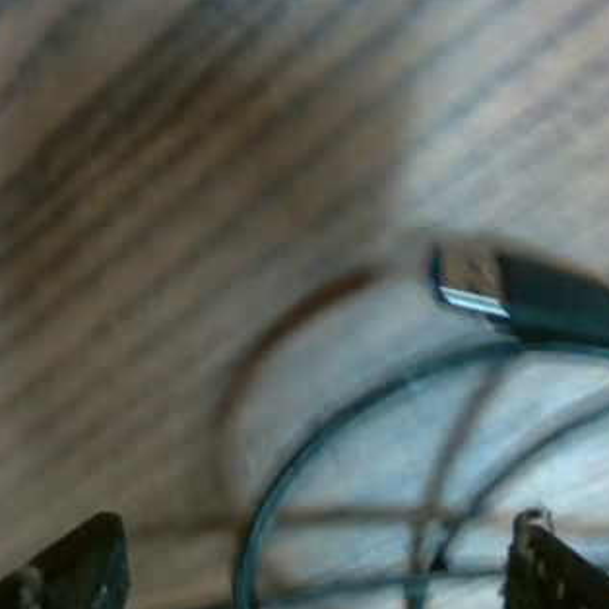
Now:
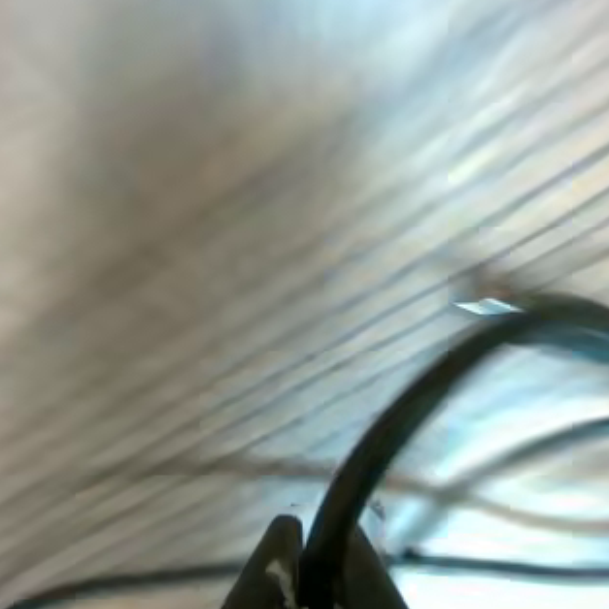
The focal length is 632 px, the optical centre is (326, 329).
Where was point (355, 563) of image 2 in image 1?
on the gripper
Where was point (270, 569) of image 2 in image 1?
on the gripper
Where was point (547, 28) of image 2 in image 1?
out of view
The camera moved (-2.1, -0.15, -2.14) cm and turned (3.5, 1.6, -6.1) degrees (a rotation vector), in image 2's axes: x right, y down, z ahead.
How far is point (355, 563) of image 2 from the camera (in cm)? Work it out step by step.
In image 1: it moves with the camera, so can't triangulate
Depth ≈ 7.6 cm
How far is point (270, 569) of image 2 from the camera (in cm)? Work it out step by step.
In image 1: it moves with the camera, so can't triangulate
Depth ≈ 7.5 cm
